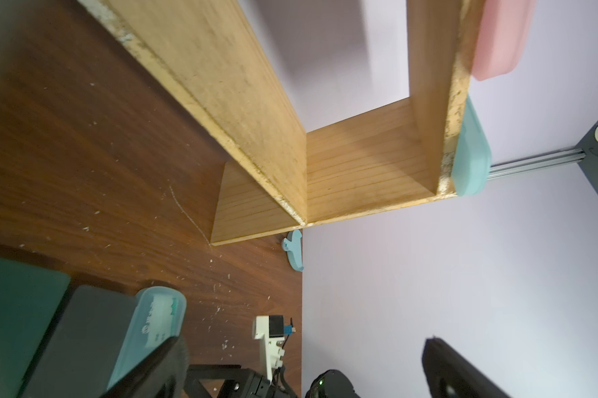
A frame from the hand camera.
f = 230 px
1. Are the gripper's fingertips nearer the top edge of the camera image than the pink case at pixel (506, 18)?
no
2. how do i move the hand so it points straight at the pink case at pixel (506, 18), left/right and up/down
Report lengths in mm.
115 right, then 125 up
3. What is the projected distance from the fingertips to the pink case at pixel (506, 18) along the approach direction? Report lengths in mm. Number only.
106
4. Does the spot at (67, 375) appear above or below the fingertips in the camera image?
below
